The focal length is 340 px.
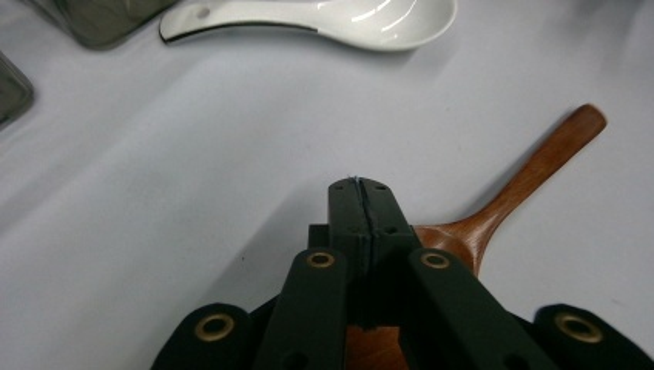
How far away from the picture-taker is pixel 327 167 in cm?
13.9

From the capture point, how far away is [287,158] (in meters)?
0.14

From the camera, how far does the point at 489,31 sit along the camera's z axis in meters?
0.19

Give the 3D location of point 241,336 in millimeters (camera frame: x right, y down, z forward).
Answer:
(-14, 24, 53)

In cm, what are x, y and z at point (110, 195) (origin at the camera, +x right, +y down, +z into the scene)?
(-7.7, 0.4, 11.8)

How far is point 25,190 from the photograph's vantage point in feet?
0.37

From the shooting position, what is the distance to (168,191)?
12.3 cm

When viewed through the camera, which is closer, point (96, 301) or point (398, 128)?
point (96, 301)

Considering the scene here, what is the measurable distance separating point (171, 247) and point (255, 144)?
5.0 centimetres

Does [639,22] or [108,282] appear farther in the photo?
[639,22]

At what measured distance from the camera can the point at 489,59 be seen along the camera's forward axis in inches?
7.17

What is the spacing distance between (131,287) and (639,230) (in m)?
0.22

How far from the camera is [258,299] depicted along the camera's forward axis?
0.11 meters

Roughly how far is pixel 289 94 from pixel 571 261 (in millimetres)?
142

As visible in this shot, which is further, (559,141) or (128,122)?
(559,141)

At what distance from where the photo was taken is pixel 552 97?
180mm

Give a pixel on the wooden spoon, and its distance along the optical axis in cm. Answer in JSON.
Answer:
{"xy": [532, 174], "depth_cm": 15.3}
